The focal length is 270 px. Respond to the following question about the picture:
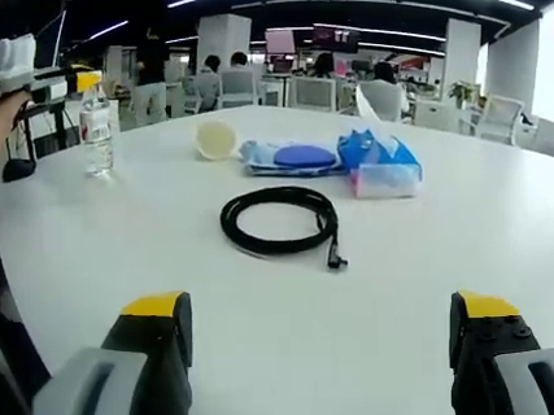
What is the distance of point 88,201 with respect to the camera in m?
0.331

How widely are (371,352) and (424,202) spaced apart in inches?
10.46

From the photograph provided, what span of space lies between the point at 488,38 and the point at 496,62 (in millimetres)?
606

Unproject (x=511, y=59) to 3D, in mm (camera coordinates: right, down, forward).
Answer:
(4582, -2831, 3299)

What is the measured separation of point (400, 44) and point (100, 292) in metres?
6.387

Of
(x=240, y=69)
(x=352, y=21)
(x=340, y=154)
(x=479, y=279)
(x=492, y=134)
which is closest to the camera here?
(x=479, y=279)

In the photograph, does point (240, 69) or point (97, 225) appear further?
point (240, 69)

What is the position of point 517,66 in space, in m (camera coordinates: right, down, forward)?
(4.509, -2.568, 3.168)

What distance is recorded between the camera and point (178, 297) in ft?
0.337

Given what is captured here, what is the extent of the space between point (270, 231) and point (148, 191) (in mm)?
206

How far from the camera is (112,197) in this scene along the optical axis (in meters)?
0.349

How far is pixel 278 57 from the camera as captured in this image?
4.268m

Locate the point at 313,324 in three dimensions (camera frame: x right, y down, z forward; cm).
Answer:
(2.3, 8.4, 18.2)

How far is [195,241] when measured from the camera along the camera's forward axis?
0.887ft

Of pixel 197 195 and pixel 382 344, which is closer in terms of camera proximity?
pixel 382 344

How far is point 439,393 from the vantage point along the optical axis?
0.117 metres

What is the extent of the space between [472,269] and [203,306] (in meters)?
0.248

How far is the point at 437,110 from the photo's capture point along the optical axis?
107.46 inches

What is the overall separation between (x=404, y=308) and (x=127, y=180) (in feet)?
1.387

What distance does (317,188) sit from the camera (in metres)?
0.393

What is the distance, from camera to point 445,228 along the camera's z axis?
289mm

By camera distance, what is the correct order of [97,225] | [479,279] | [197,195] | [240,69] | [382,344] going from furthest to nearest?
1. [240,69]
2. [197,195]
3. [97,225]
4. [479,279]
5. [382,344]

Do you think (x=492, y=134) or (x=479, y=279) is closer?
(x=479, y=279)
